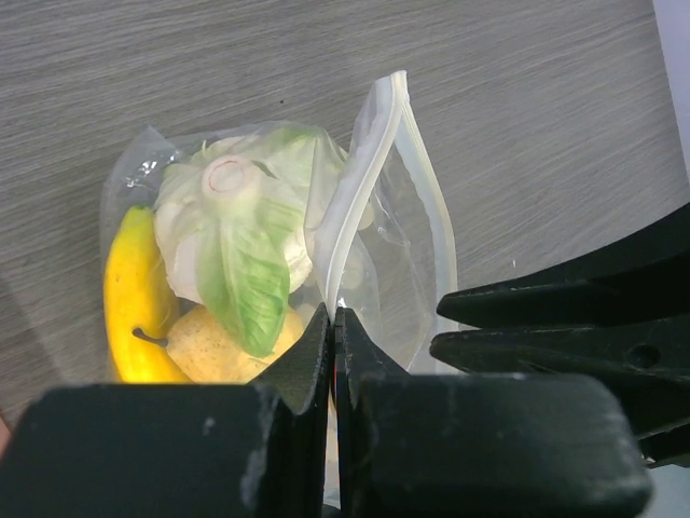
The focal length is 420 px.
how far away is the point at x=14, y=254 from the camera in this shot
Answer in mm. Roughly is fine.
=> Approximately 272 mm
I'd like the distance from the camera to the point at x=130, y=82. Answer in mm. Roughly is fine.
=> Approximately 297 mm
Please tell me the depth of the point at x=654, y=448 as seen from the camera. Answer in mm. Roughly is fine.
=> Approximately 163 mm
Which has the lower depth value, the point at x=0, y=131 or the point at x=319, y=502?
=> The point at x=319, y=502
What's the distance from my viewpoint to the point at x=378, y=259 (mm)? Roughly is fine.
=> Approximately 392 mm
